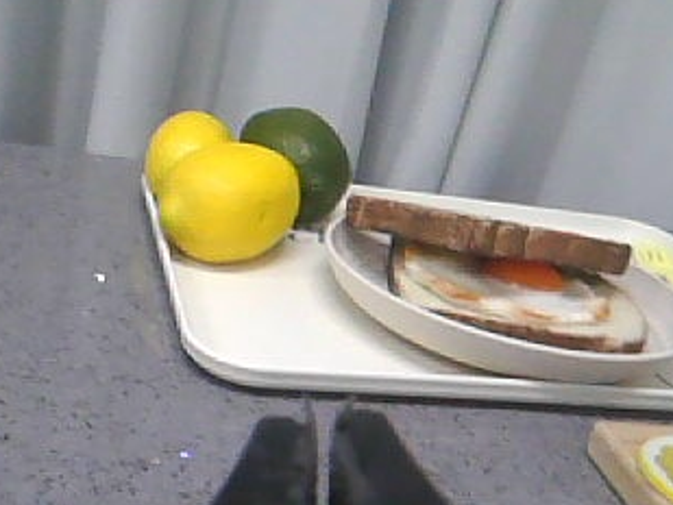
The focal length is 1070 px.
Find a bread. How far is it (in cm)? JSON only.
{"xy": [451, 229], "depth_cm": 51.0}
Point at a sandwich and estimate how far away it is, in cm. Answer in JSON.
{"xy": [504, 277], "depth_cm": 54.4}
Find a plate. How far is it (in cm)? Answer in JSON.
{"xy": [582, 371], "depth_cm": 48.0}
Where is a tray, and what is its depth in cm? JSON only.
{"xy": [271, 321], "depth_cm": 51.3}
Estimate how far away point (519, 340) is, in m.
0.509
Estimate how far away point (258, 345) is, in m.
0.488
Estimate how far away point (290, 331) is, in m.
0.508
